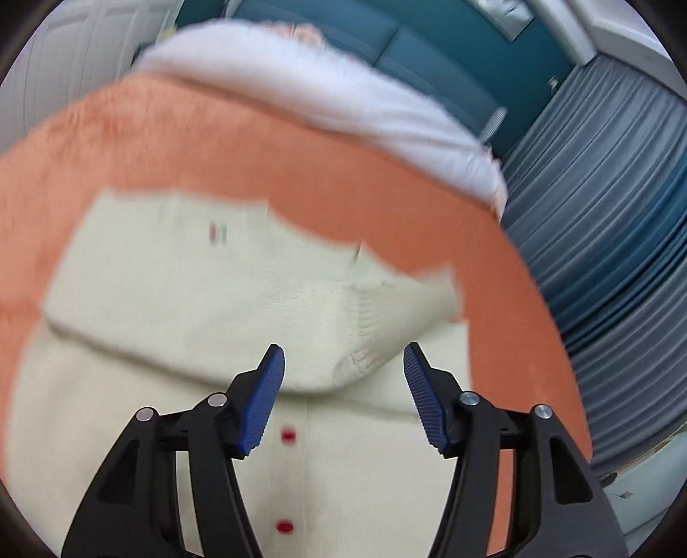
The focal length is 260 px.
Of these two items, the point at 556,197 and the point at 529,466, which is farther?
the point at 556,197

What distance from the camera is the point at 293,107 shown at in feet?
2.06

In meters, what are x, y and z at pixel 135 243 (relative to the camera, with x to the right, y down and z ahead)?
(-0.211, -0.037, 0.205)

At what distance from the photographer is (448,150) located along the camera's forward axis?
957mm

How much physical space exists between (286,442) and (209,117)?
0.61 m

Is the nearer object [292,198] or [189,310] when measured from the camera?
[189,310]

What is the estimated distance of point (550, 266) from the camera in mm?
1271

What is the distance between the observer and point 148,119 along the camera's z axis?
1.126 ft

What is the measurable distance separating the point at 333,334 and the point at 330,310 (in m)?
0.03

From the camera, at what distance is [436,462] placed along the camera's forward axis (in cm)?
22.7

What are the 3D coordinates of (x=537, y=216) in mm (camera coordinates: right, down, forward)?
(1322, -430, 1405)

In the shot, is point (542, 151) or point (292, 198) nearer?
point (292, 198)

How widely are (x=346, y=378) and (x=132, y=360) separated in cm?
19.7

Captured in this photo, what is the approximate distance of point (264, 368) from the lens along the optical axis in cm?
9.4

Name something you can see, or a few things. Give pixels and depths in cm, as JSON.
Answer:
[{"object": "folded sleeves", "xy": [214, 292], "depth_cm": 23.1}]

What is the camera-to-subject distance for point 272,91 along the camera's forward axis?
0.58 m

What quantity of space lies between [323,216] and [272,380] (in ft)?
1.15

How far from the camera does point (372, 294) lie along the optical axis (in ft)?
1.07
